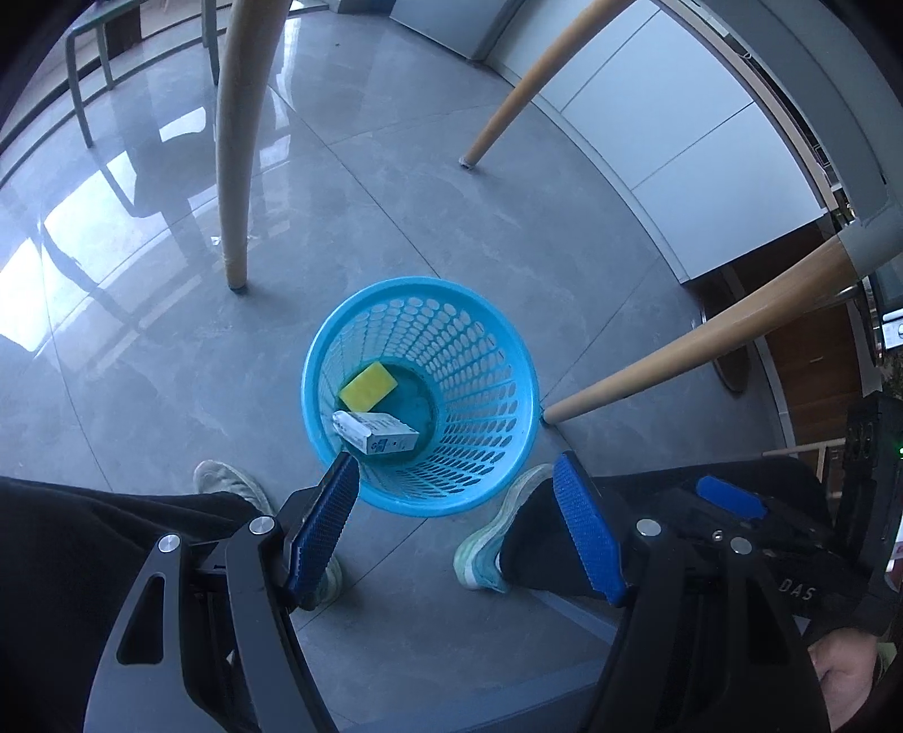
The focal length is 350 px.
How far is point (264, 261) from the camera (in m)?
0.55
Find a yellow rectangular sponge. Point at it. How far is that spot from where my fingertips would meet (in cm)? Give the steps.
Where the fingertips would meet: at (455, 462), depth ≈ 13.1 cm
Yellow rectangular sponge: at (368, 387), depth ≈ 55.3 cm
Forward = object depth - fingertip depth = 55.3 - 13.1 = 42.2 cm
Right of the fingertips ≈ -14.2 cm
Down from the fingertips ≈ -1.0 cm
Straight-line distance = √(forward² + right² + down²) = √(42.2² + (-14.2)² + (-1.0)²) = 44.5 cm
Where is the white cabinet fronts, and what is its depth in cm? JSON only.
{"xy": [694, 141], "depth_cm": 67.3}
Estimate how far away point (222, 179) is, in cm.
25.7
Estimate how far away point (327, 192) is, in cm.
62.0
